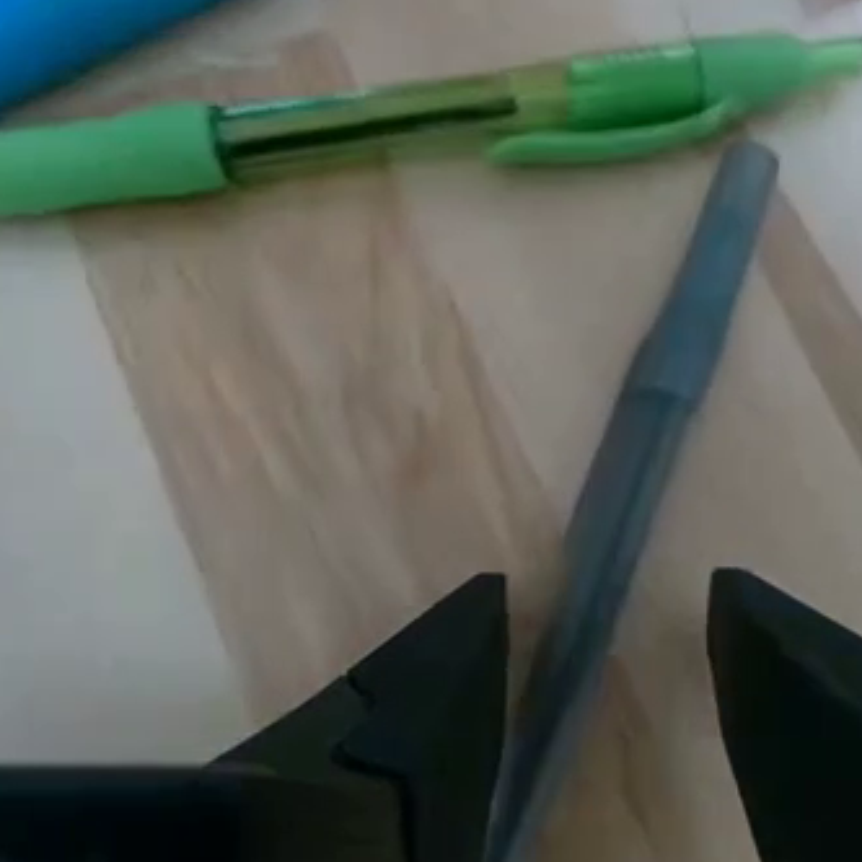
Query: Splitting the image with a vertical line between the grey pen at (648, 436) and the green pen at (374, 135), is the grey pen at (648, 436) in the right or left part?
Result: right
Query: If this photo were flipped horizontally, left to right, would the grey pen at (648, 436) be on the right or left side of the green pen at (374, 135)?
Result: left
